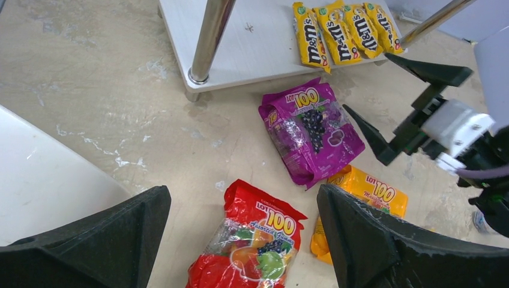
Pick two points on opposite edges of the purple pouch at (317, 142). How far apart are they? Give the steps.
Actual span ≈ 16.2 cm
Edge pixels: (288, 89), (334, 173)
Span in pixels = sqrt((334 - 288)^2 + (173 - 89)^2) = 96 px
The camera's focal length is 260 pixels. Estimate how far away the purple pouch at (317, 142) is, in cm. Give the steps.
Depth = focal length * actual span / span in pixels = 260 * 16.2 / 96 = 43.9 cm
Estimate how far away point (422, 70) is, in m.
0.325
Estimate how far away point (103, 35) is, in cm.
40.1
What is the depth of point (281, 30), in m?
0.449
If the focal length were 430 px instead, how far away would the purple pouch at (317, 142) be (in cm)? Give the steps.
Depth = focal length * actual span / span in pixels = 430 * 16.2 / 96 = 72.6 cm
